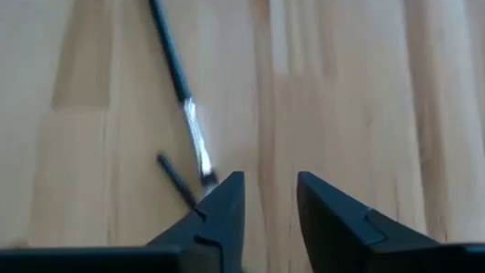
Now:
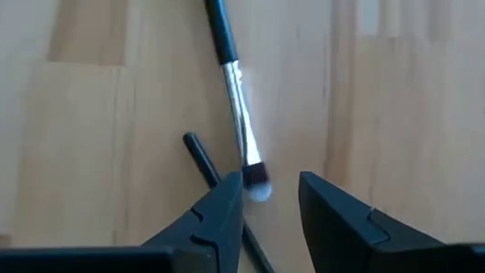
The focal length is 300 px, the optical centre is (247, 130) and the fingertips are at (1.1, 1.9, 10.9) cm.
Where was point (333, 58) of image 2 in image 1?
[258, 93]
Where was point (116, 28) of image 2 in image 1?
[102, 79]
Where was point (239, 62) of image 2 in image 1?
[192, 98]
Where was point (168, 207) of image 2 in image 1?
[149, 211]
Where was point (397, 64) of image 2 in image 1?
[304, 94]
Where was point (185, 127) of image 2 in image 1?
[157, 150]
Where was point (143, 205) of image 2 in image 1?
[129, 211]
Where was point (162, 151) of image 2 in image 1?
[140, 170]
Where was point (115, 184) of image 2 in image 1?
[107, 197]
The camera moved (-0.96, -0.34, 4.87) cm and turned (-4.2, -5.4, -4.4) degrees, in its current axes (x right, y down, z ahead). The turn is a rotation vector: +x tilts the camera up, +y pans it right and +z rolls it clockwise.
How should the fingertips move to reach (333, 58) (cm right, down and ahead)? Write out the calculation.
Same point in image 1: (258, 93)
Lens distortion: small
Corrected for the turn = (258, 93) rotated by (4.2, 5.4, 4.4) degrees = (291, 72)
Parallax in x = 291 - 333 = -42 px
Pixels from centre = 291 - 247 = 44 px
Depth = (focal length · move right - pixels from centre · move ahead) / parallax = (300 · (-0.96) - 44 · 4.87) / (-42) = (-288 - 214.28) / (-42) = -502.28 / (-42) = 12.0 cm
Right of the camera = (x - centre x) · depth / focal length = (333 - 247) · 12.0 / 300 = 3.4 cm
Down from the camera = (y - centre y) · depth / focal length = (58 - 130) · 12.0 / 300 = -2.9 cm
Offset = (right, down, depth) - fingertips = (3.4, -2.9, 12.0) - (1.1, 1.9, 10.9) = (2.3, -4.8, 1.1) cm
Between the fingers? no
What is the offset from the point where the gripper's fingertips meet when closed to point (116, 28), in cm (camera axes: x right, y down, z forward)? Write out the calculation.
Same point in image 1: (102, 79)
Lens distortion: small
Corrected for the turn = (102, 79) rotated by (4.2, 5.4, 4.4) degrees = (138, 49)
Parallax in x = 138 - 116 = 22 px
Pixels from centre = 138 - 247 = -109 px
Depth = (focal length · move right - pixels from centre · move ahead) / parallax = (300 · (-0.96) - (-109) · 4.87) / 22 = (-288 - (-530.83)) / 22 = 242.83 / 22 = 11.0 cm
Right of the camera = (x - centre x) · depth / focal length = (116 - 247) · 11.0 / 300 = -4.8 cm
Down from the camera = (y - centre y) · depth / focal length = (28 - 130) · 11.0 / 300 = -3.7 cm
Offset = (right, down, depth) - fingertips = (-4.8, -3.7, 11.0) - (1.1, 1.9, 10.9) = (-5.9, -5.6, 0.1) cm
Between the fingers? no
